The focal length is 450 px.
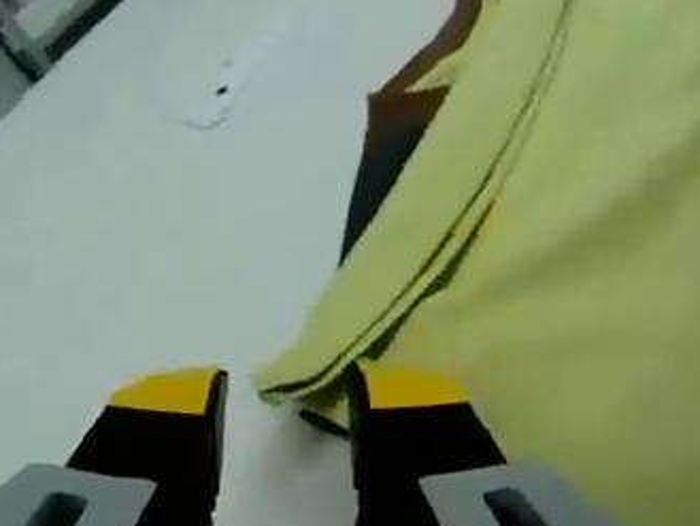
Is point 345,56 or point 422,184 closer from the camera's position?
point 422,184

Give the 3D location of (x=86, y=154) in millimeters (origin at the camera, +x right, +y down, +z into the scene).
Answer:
(-227, -87, 335)

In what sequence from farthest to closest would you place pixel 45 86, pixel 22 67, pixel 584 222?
1. pixel 22 67
2. pixel 45 86
3. pixel 584 222

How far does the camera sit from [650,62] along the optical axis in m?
0.153

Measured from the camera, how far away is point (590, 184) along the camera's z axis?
142mm

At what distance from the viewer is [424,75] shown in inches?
8.08

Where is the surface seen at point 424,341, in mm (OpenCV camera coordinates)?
(23, 25, 139)

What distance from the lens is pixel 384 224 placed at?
16.2 cm

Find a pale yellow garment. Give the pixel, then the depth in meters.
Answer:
[650,252], 0.122 meters

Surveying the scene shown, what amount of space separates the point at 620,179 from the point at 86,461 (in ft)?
0.561

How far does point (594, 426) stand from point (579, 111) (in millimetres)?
119

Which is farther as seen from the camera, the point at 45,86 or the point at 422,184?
the point at 45,86

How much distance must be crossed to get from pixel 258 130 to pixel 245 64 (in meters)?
0.088

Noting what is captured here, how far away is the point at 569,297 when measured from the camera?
12.7 centimetres

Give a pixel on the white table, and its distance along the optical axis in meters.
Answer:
(98, 252), 0.247 meters

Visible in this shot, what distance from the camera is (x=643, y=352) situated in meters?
0.109

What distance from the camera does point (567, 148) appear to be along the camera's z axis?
0.154 m

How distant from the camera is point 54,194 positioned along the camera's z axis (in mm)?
320

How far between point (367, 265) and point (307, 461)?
2.74 inches
